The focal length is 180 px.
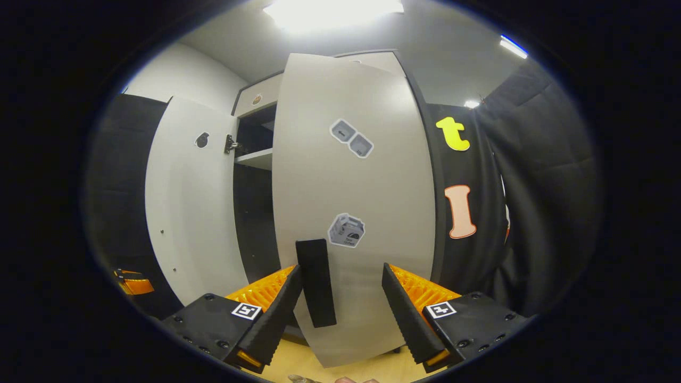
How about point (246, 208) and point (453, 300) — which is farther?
point (246, 208)

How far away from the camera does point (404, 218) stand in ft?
0.80

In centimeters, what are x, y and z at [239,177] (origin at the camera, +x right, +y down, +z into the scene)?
(-32.0, -6.2, 45.2)

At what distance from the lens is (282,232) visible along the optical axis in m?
0.23

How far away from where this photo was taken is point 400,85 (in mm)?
254

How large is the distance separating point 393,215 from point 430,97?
1.19m

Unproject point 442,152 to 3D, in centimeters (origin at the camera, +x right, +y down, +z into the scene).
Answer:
(55.9, -26.4, 78.7)

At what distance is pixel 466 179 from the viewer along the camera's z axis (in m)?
0.73

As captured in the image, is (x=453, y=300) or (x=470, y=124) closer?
(x=453, y=300)

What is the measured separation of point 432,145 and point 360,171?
13.7 cm

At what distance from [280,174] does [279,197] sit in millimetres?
39

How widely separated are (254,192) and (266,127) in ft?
0.84

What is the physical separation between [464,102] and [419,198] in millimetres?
1259

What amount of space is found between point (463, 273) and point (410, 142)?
90.2 cm

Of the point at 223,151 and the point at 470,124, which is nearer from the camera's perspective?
the point at 223,151

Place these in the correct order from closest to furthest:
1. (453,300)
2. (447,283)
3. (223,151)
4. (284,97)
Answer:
(453,300) < (284,97) < (223,151) < (447,283)

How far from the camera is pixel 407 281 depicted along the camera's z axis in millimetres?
107

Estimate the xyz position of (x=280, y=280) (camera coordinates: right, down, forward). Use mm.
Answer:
(-49, 78, 113)

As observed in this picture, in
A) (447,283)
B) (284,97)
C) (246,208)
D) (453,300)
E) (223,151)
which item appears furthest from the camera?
(447,283)

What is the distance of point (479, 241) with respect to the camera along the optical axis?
654mm

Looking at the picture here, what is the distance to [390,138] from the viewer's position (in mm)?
250

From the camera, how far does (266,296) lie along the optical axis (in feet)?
0.28

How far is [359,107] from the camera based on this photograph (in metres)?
0.25
